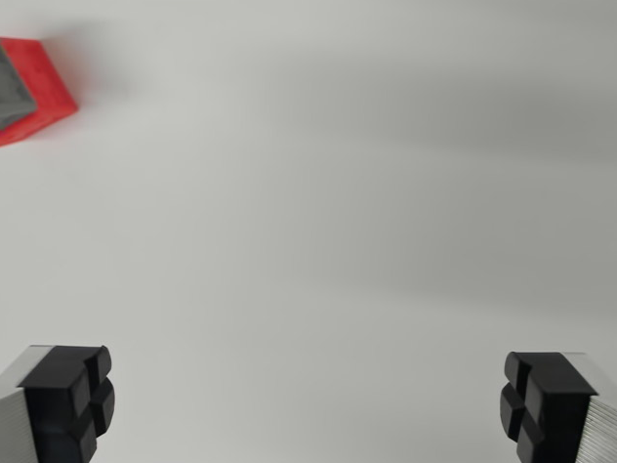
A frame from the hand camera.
Seen from the camera, point (560, 42) lies at a depth of 34 centimetres.
Seen from the camera, point (295, 252) lies at a depth of 39 centimetres.
Seen from the camera, point (473, 357) lies at a depth of 41 centimetres.
